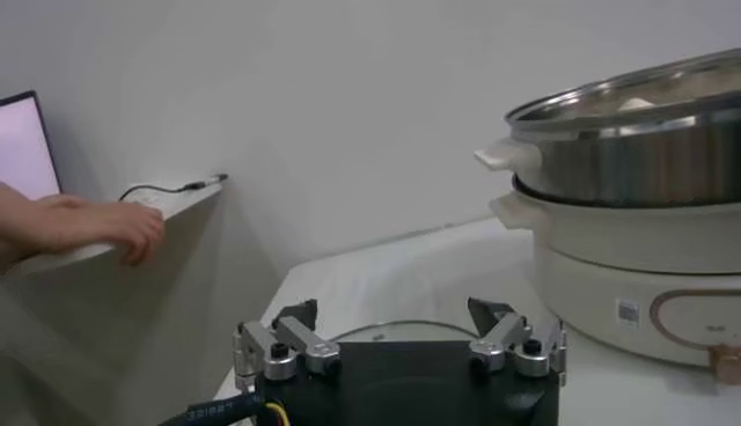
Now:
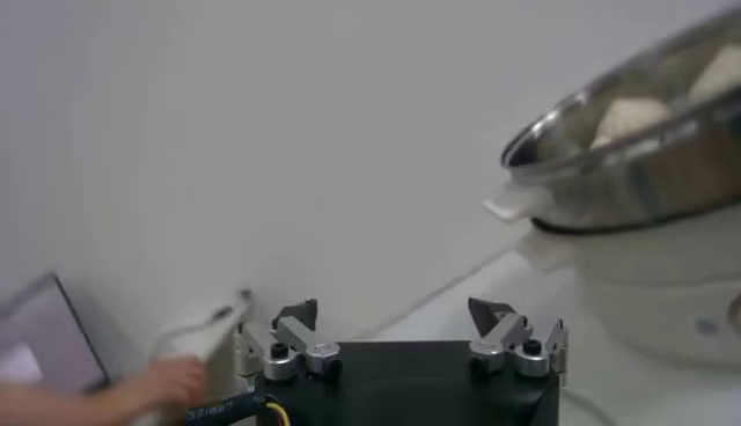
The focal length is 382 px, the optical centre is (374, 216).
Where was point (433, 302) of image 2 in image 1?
[396, 243]
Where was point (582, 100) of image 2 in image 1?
[606, 89]
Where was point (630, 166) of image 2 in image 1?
[621, 143]
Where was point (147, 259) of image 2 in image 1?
[135, 111]
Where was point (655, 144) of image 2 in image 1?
[652, 128]
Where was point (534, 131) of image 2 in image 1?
[548, 103]
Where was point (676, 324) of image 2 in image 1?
[603, 305]
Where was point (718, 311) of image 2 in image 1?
[644, 303]
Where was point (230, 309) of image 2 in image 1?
[204, 185]
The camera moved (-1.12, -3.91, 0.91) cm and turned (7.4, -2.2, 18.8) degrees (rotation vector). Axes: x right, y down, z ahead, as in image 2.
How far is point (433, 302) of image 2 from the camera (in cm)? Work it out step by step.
Match in image 1: (396, 243)
Lens distortion: small
With the camera's turn undone = (396, 243) rotated by (-7.4, 2.2, -18.8) degrees = (427, 281)
Parallax in y = 281 - 302 = -21 px
Pixels from centre = 281 - 216 = 65 px
Depth = (focal length * move down - pixels from centre * move ahead) / parallax = (382 * (-3.91) - 65 * 0.91) / (-21) = (-1493.62 - 59.15) / (-21) = -1552.77 / (-21) = 73.9 cm
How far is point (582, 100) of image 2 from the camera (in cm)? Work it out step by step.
Match in image 1: (606, 89)
Lens distortion: small
With the camera's turn undone = (606, 89) rotated by (-7.4, 2.2, -18.8) degrees = (570, 71)
Parallax in y = 71 - 100 = -29 px
Pixels from centre = 71 - 216 = -145 px
Depth = (focal length * move down - pixels from centre * move ahead) / parallax = (382 * (-3.91) - (-145) * 0.91) / (-29) = (-1493.62 - (-131.95)) / (-29) = -1361.67 / (-29) = 47.0 cm
